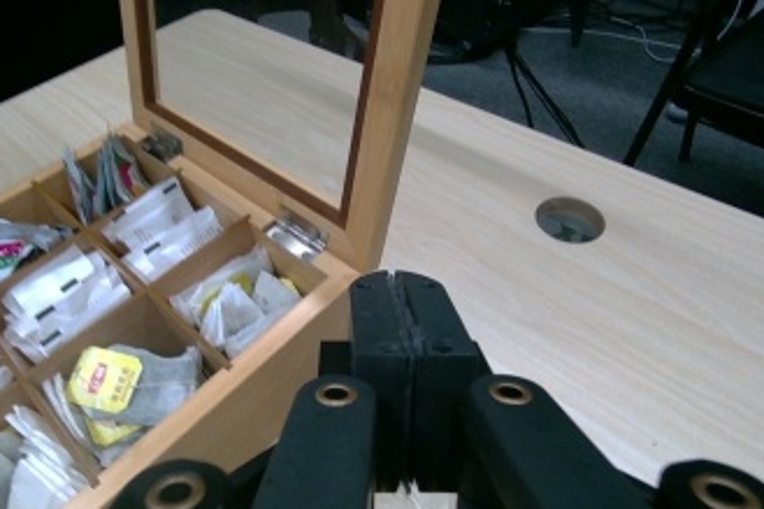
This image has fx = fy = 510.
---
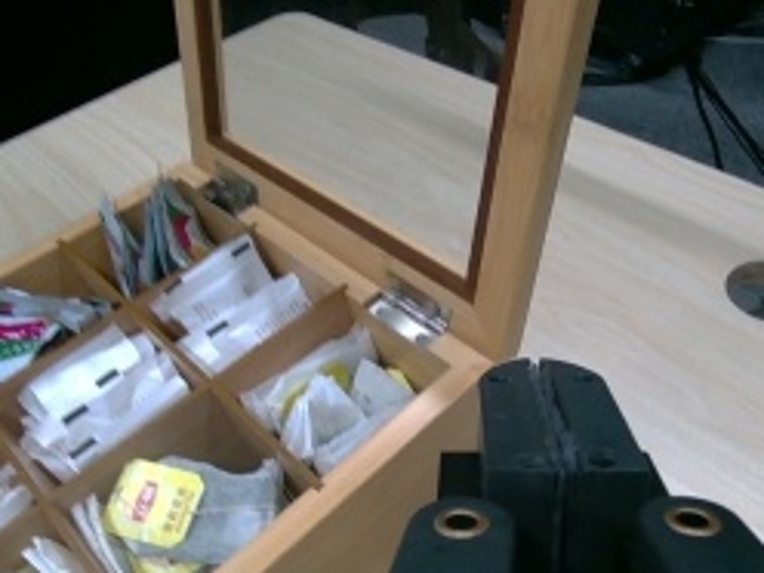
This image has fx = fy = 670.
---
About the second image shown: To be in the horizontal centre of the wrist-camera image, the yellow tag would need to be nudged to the right.
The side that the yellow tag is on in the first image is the left.
